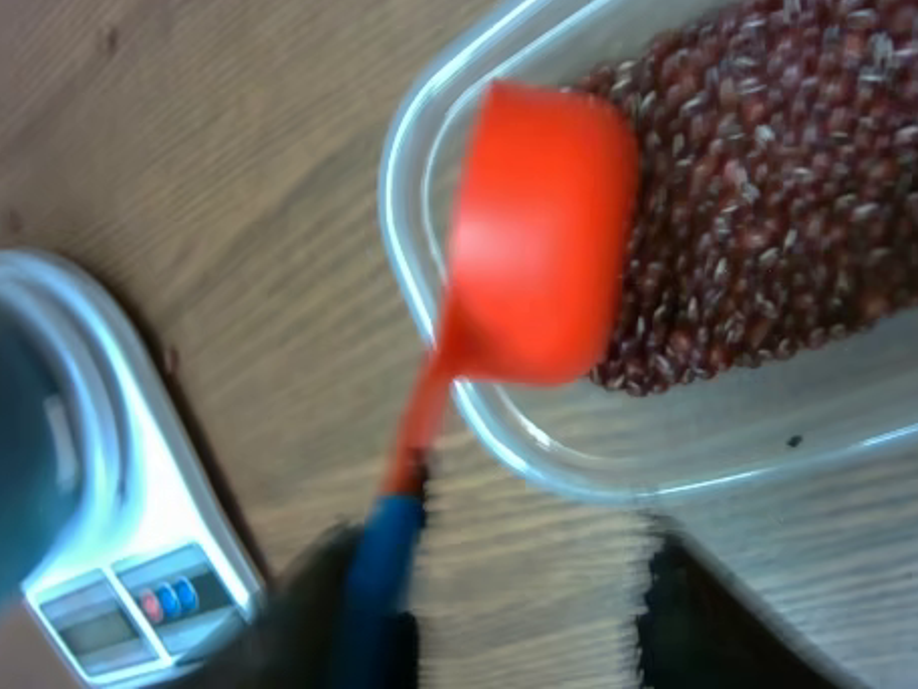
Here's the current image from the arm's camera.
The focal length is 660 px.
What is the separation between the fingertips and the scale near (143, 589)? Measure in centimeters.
I'd put it at 29.7 centimetres.
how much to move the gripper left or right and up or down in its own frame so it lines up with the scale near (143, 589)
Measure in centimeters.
The gripper should go 18.2 centimetres left and 17.4 centimetres down.
